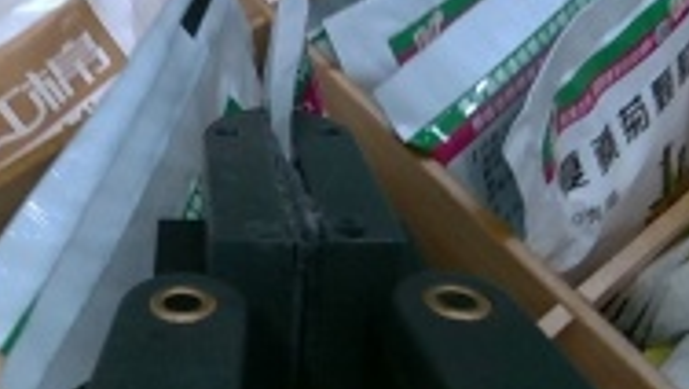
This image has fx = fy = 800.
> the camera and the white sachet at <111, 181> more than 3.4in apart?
yes
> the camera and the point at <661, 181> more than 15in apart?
no
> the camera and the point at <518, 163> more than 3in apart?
yes
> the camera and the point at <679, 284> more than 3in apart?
yes
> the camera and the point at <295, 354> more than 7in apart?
no
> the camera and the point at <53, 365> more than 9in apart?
no
